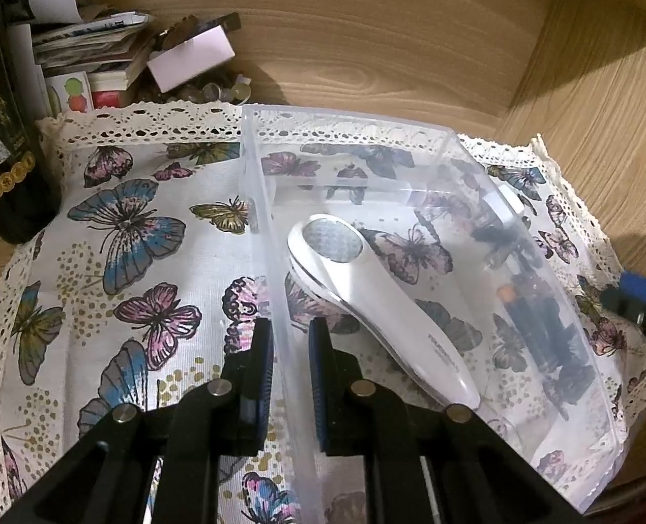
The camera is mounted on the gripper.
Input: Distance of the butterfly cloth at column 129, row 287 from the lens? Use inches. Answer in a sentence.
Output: The butterfly cloth at column 129, row 287 sits 6.3 inches from the camera.
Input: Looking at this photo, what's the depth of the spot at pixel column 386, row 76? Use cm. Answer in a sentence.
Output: Along the camera's viewing axis, the spot at pixel column 386, row 76 is 33.5 centimetres out.
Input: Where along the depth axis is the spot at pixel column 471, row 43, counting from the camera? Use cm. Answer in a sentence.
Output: In this image, the depth of the spot at pixel column 471, row 43 is roughly 30.7 centimetres.
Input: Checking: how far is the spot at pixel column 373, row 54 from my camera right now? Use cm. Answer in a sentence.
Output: The distance from the camera to the spot at pixel column 373, row 54 is 30.7 centimetres.
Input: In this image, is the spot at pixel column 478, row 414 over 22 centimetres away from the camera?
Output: no
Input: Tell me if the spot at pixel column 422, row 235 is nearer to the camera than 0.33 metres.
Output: yes
